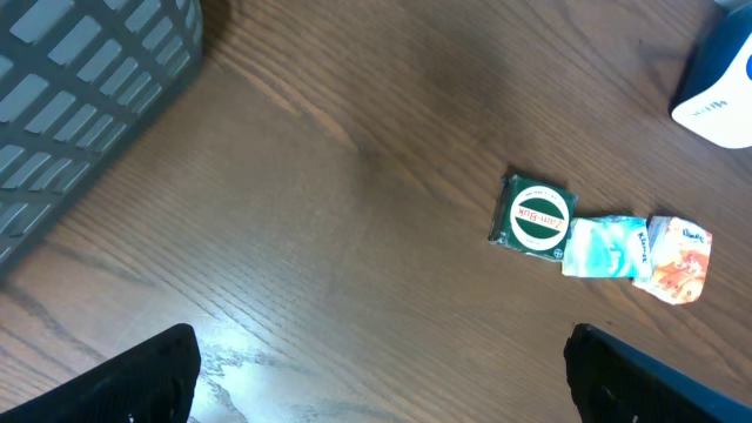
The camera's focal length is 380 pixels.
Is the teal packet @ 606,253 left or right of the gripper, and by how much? Right by 20.0 centimetres
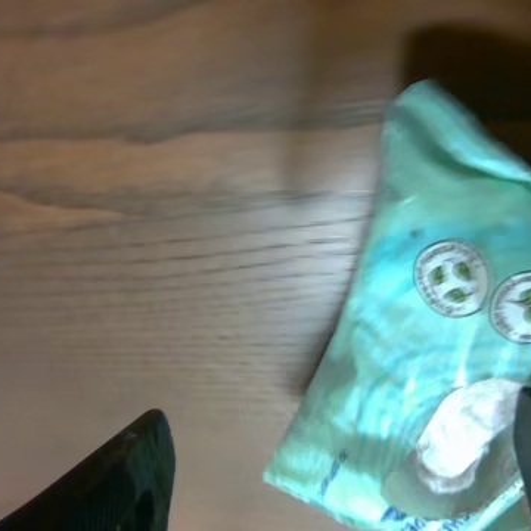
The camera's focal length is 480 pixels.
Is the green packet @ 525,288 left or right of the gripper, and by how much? Right by 4.0 centimetres
